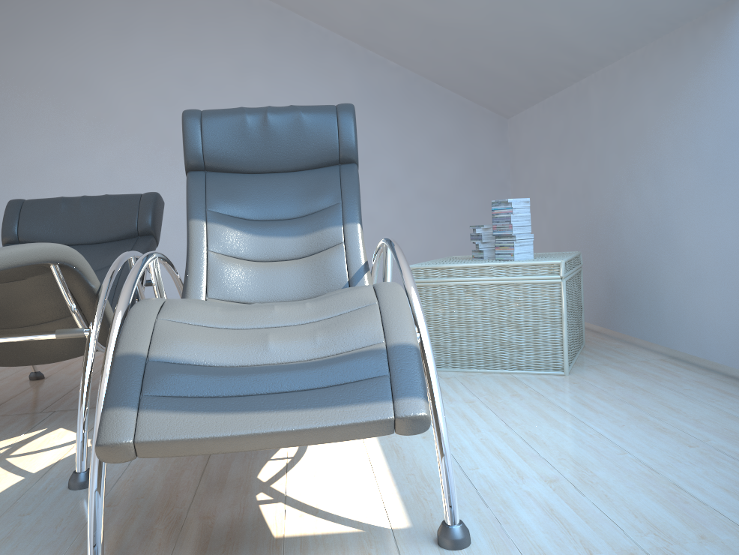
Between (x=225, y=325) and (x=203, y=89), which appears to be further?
(x=203, y=89)

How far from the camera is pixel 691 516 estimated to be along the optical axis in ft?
4.98

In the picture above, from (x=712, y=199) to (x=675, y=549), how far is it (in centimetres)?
185

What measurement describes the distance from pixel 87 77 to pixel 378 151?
2.25 m

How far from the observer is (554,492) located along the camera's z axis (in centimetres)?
170

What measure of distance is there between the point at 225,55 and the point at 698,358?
12.8ft

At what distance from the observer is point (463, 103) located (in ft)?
17.3

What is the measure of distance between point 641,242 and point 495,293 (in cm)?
91

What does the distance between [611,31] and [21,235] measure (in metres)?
3.03

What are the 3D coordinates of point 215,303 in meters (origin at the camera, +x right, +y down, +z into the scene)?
(-0.41, 0.07, 1.79)

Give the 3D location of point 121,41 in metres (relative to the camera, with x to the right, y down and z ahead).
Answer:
(-1.85, -1.76, 4.97)

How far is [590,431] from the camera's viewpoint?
2.15 meters

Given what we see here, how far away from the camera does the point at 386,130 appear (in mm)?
5231

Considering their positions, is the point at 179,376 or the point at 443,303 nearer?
the point at 179,376

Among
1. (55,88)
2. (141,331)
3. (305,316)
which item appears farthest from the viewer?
(55,88)

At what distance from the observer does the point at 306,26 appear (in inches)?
201

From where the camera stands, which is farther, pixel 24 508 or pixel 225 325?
pixel 24 508

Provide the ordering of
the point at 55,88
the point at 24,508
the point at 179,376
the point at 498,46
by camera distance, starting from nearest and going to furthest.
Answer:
the point at 179,376 → the point at 24,508 → the point at 498,46 → the point at 55,88

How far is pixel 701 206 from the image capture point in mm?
2862

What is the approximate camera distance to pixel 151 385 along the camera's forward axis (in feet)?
4.43

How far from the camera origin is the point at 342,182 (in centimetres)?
274

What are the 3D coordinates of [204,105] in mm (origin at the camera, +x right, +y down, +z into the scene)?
(-1256, -1308, 5068)

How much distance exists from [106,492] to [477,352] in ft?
5.77
